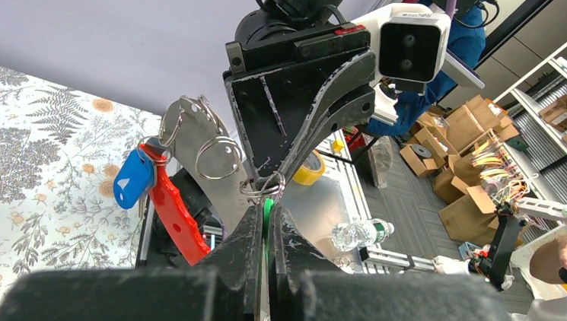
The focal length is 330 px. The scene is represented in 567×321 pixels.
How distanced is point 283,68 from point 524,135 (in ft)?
14.746

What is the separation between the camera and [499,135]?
11.654 ft

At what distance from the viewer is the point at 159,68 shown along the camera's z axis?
0.697 m

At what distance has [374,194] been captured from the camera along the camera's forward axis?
2619mm

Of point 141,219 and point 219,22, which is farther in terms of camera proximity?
point 219,22

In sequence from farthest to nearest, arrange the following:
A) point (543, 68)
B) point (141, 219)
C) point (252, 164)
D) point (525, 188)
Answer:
1. point (543, 68)
2. point (525, 188)
3. point (141, 219)
4. point (252, 164)

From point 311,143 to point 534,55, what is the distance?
195.60 inches

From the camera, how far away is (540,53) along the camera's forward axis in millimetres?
3935

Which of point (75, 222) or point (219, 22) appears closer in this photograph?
point (75, 222)

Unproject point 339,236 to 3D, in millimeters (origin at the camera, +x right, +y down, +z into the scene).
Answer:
(130, 176, 758)

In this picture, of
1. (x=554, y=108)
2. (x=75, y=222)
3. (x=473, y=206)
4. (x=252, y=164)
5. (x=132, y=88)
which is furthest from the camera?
(x=554, y=108)

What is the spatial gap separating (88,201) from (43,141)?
0.469 ft

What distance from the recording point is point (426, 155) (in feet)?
10.941

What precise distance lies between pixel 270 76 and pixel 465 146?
380.5 centimetres

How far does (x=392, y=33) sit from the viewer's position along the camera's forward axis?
0.757 feet

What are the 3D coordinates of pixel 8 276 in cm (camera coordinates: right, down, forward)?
(-36.8, 15.5, 41.8)

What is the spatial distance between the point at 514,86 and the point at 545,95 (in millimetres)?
304

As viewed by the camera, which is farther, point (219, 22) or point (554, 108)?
point (554, 108)

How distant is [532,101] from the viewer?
3.721 metres

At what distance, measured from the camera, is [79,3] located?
1.906 ft

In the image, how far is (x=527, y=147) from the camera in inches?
146.48

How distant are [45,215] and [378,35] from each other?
53.4 cm

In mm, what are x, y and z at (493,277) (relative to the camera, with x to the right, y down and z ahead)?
(530, 296, 823)
